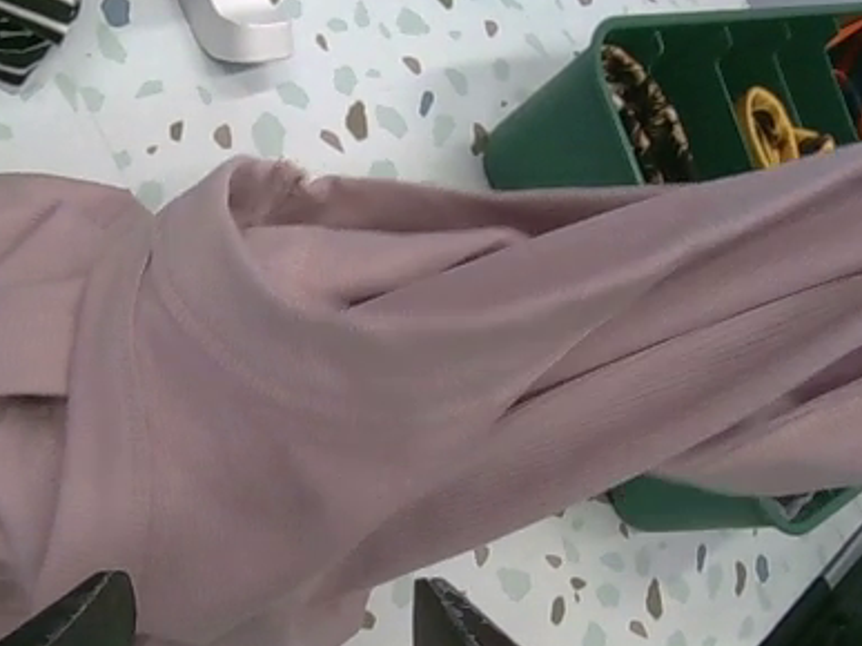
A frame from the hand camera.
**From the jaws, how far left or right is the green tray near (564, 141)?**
Approximately 11.7 centimeters to the right.

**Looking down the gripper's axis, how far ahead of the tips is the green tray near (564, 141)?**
I'd say 27.2 centimeters.

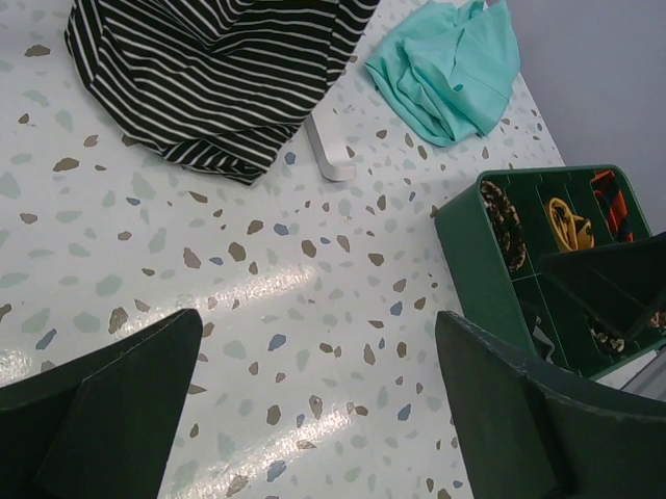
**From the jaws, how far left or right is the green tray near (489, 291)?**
Approximately 16.3 centimeters to the right.

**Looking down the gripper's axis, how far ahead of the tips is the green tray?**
I'd say 16.6 centimeters.

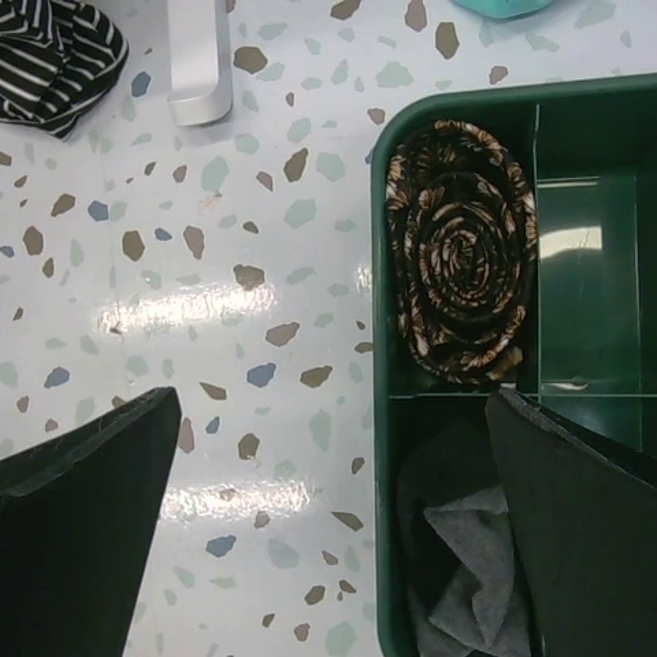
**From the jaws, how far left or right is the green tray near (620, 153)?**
Approximately 13.1 centimeters to the right.

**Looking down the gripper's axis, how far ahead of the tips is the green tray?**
I'd say 13.8 centimeters.

